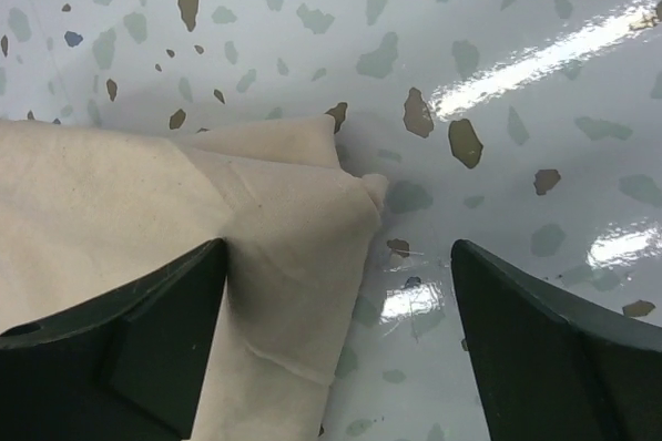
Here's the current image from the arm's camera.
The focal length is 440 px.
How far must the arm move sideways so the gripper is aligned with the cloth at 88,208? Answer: 9.9 centimeters to the left.
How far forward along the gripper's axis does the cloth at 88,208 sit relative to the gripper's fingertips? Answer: 2.5 centimeters.
